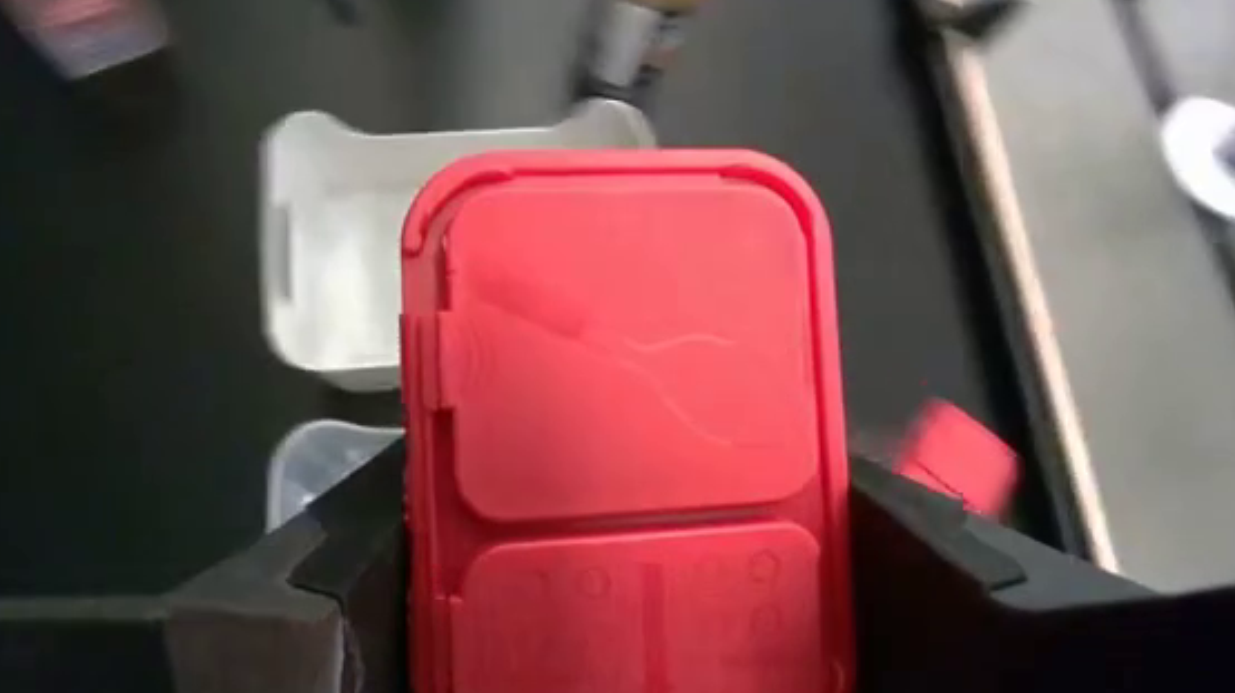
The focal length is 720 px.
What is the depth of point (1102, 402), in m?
1.400
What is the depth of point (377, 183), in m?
0.438
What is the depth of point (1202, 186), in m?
1.590
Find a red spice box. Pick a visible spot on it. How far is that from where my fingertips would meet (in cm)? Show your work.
Where the fingertips would meet: at (613, 449), depth ~ 10.9 cm
Red spice box: at (627, 435), depth ~ 7.6 cm
Forward = object depth - fingertip depth = 7.6 - 10.9 = -3.3 cm
Right of the fingertips ~ -0.2 cm
Down from the fingertips ~ -0.7 cm
Total distance = sqrt(forward**2 + right**2 + down**2) = sqrt((-3.3)**2 + (-0.2)**2 + (-0.7)**2) = 3.4 cm
